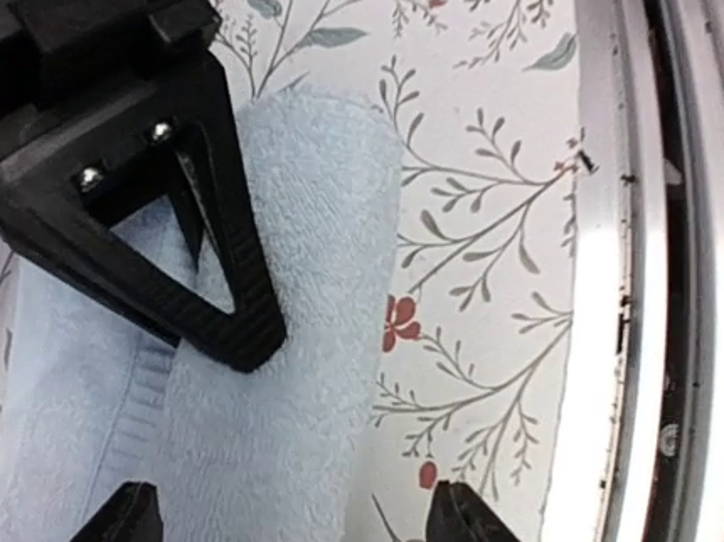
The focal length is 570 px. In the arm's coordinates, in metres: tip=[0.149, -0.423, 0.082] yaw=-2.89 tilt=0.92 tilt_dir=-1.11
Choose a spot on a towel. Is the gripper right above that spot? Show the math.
Towel: at (248, 455)
Where the gripper would land: (359, 497)
Error right in the picture ≈ -0.022 m
Error up in the picture ≈ 0.012 m
Picture right, in the arm's axes = (cos(yaw), sin(yaw)) = (cos(-2.89), sin(-2.89)) = (-0.969, -0.249)
Picture up, in the arm's axes = (-sin(yaw), cos(yaw)) = (0.249, -0.969)
Move = error right · picture right + error up · picture up = -0.022 · (-0.969, -0.249) + 0.012 · (0.249, -0.969) = (0.024, -0.006) m
New position = tip + move = (0.149, -0.423) + (0.024, -0.006) = (0.173, -0.429) m
Distance to move = √(0.024² + (-0.006)²) = 0.025 m
Lined up (within 0.02 m)? 0.025 ≥ 0.02, so no
